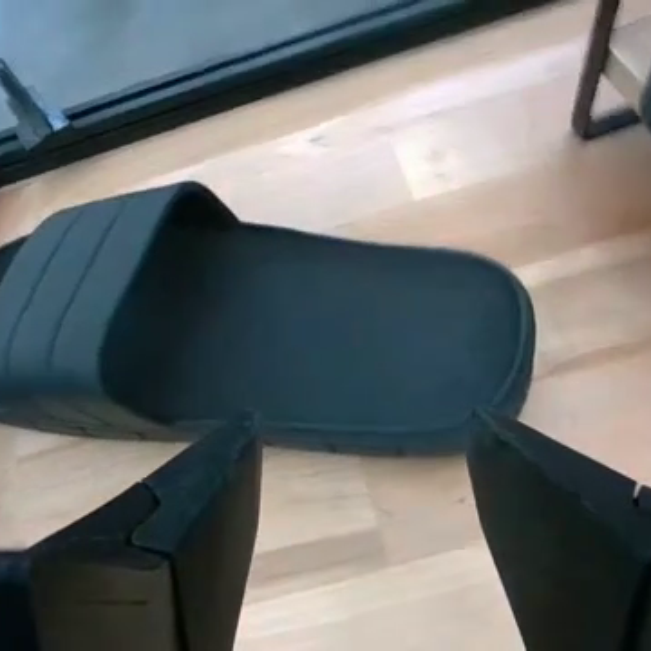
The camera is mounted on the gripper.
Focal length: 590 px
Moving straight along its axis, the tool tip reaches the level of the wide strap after 102 millimeters.
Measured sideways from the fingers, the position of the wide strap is 92 millimeters to the left.
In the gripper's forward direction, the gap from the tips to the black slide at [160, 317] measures 119 millimeters.
